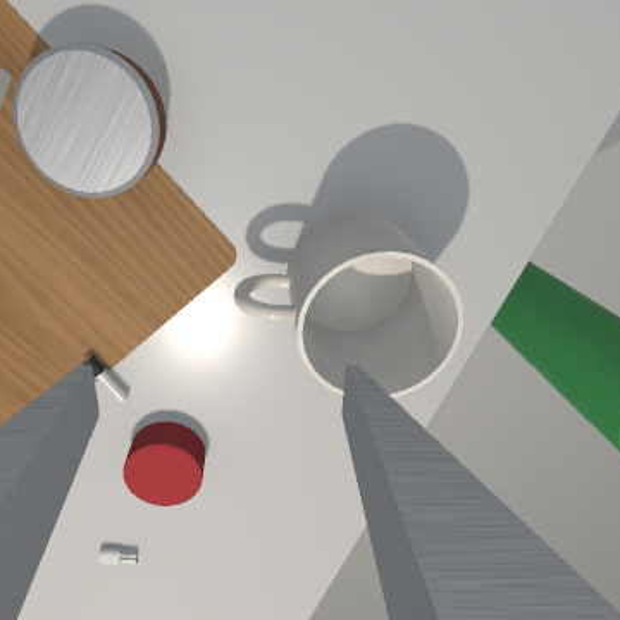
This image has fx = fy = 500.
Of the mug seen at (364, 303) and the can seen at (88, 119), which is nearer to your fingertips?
The can
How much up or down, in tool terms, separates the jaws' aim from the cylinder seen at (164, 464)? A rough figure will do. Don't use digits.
Twenty centimetres down
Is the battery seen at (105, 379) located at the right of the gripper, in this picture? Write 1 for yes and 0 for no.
0
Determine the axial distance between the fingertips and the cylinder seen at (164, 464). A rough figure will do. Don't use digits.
Nineteen centimetres
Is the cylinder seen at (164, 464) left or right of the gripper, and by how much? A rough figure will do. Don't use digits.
Six centimetres left
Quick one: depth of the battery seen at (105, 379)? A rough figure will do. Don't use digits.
Thirty-nine centimetres
